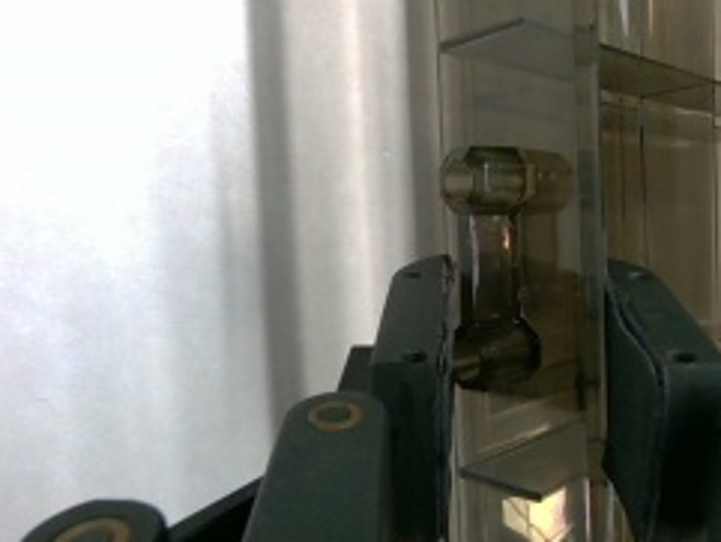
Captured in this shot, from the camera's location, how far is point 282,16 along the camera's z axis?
13.3cm

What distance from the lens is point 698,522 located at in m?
0.070

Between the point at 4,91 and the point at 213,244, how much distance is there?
3.9 centimetres

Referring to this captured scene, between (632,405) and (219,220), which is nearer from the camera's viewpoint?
(632,405)

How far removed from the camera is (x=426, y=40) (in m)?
0.153

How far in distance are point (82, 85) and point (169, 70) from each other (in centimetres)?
1.5

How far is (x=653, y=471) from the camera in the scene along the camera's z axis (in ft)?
0.229

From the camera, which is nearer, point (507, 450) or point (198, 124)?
point (507, 450)

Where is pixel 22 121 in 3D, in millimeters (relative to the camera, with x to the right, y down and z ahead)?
(-51, -23, 108)

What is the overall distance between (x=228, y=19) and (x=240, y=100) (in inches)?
0.59

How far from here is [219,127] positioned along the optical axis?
126mm

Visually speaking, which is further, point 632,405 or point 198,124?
point 198,124

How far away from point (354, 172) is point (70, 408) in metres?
0.070

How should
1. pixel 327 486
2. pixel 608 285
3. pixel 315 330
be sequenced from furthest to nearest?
pixel 315 330
pixel 608 285
pixel 327 486

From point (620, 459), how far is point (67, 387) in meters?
0.086

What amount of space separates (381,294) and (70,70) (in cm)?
7.3

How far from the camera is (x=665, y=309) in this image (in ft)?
0.261

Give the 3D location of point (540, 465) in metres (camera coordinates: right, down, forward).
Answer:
(0.026, 0.028, 0.092)

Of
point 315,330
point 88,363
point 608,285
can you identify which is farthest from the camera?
point 315,330

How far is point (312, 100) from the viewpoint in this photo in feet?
0.450

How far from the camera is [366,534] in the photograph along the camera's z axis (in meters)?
0.053

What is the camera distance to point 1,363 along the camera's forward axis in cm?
10.7

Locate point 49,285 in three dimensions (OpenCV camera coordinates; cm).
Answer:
(-4.8, 0.2, 11.0)
